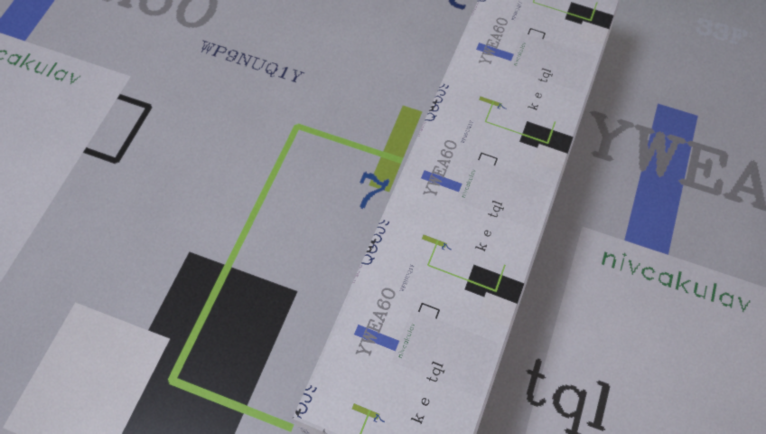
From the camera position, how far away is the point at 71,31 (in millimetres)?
275

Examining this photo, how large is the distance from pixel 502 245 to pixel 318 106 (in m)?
0.102

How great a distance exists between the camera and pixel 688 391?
0.721 feet

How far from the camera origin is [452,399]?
177mm

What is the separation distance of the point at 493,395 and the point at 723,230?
0.337 ft

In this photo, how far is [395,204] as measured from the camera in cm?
20.0

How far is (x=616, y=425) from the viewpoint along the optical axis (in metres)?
0.215

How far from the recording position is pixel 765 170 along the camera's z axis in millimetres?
253

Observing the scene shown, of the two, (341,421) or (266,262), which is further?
(266,262)

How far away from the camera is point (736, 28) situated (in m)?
0.280

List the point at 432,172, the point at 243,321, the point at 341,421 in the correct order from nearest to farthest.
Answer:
the point at 341,421, the point at 432,172, the point at 243,321

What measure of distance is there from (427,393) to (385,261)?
3.8 centimetres

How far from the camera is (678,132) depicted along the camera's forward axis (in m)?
0.259

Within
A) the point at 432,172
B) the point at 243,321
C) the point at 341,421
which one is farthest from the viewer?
the point at 243,321

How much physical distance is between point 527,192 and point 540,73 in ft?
0.141

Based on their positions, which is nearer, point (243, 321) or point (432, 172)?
point (432, 172)

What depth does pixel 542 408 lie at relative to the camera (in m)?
0.217

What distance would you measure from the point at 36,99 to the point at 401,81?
0.457ft

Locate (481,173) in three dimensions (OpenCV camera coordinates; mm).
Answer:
(29, -13, 204)

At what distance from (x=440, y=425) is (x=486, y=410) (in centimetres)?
4.6

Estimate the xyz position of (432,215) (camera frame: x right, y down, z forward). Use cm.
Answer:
(1.4, 0.0, 19.8)

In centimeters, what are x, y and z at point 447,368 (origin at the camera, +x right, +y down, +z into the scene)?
(1.7, 4.0, 18.0)
